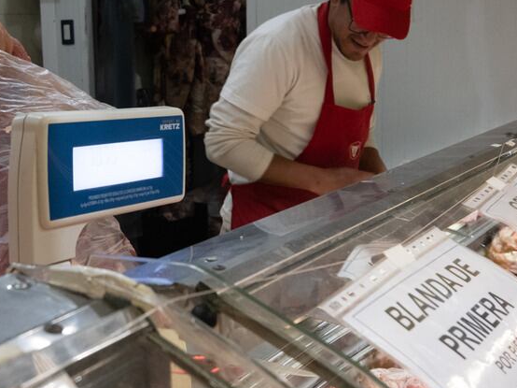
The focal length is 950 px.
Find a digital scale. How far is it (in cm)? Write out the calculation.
Position in the image: (89, 174)
Edge pixels: (8, 215), (183, 124)
Size in the image = √((183 − 8)² + (215 − 124)²) = 197 px
Real size ≈ 22.2 cm
Distance from the camera = focal length × real size / size in the image = 950 × 22.2 / 197 = 107.1 cm
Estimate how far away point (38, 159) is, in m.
1.035
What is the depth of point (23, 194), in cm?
105.0
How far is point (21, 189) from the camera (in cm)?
105.1
